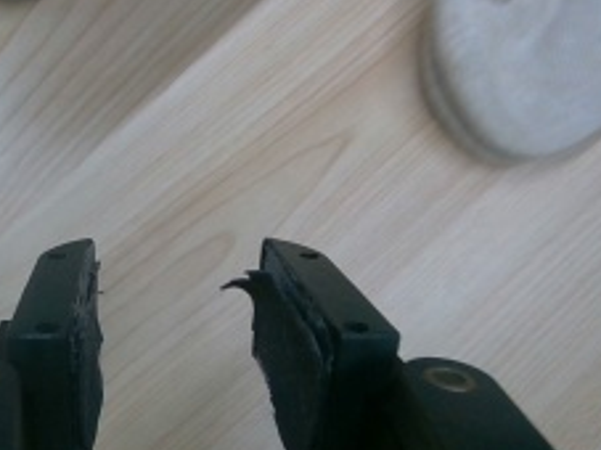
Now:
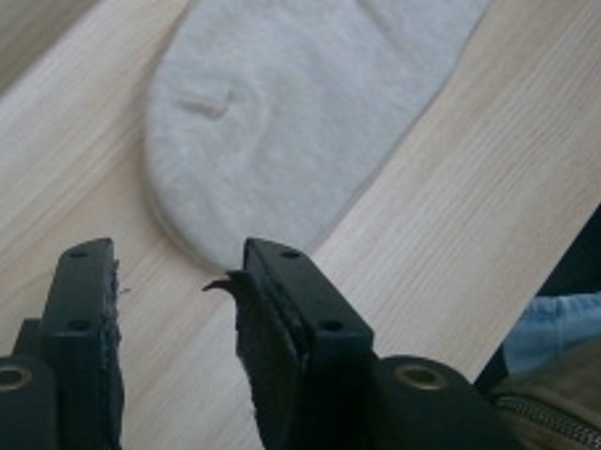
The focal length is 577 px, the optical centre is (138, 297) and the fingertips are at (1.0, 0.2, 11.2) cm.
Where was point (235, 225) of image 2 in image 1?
[515, 111]
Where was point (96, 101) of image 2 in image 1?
out of view
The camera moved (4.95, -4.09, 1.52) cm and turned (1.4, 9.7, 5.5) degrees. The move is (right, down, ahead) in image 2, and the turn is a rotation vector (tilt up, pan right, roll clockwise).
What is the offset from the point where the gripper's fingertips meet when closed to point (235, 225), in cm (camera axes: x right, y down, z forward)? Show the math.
Match in image 1: (515, 111)
Lens distortion: small
With the camera's turn undone = (515, 111) rotated by (-1.4, -9.7, -5.5) degrees = (370, 114)
Disparity in x = 370 - 235 = 135 px
Pixels from centre = 370 - 138 = 232 px
Depth = (focal length * move right - pixels from centre * move ahead) / disparity = (577 * 4.95 - 232 * 1.52) / 135 = (2856.15 - 352.64) / 135 = 2503.51 / 135 = 18.5 cm
Right of the camera = (x - centre x) * depth / focal length = (235 - 138) * 18.5 / 577 = 3.1 cm
Down from the camera = (y - centre y) * depth / focal length = (225 - 297) * 18.5 / 577 = -2.3 cm
Offset = (right, down, depth) - fingertips = (3.1, -2.3, 18.5) - (1.0, 0.2, 11.2) = (2.1, -2.5, 7.3) cm
Between the fingers? no
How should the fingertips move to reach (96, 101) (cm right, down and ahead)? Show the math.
Match in image 1: out of view, so can't triangulate
Depth by eye ~ 17.8 cm
Right of the camera = (x - centre x) * depth / focal length = (96 - 138) * 17.8 / 577 = -1.3 cm
Down from the camera = (y - centre y) * depth / focal length = (101 - 297) * 17.8 / 577 = -6.0 cm
Offset = (right, down, depth) - fingertips = (-1.3, -6.0, 17.8) - (1.0, 0.2, 11.2) = (-2.3, -6.2, 6.6) cm
Between the fingers? no
